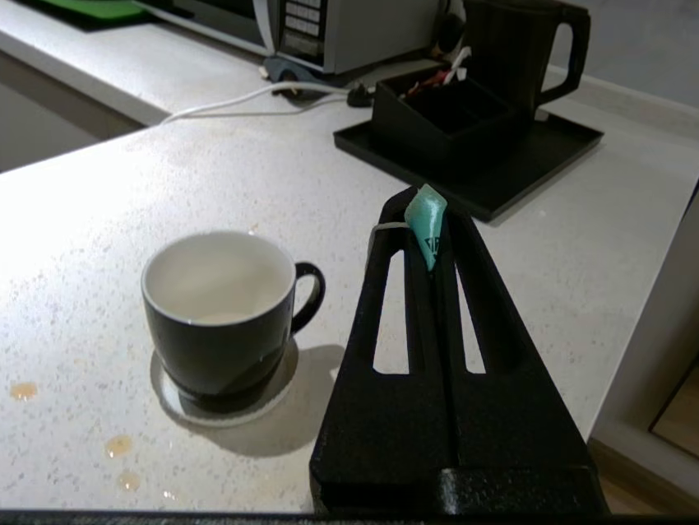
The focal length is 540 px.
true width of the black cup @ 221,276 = 10.1 cm
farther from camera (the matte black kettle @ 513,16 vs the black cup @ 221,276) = The matte black kettle
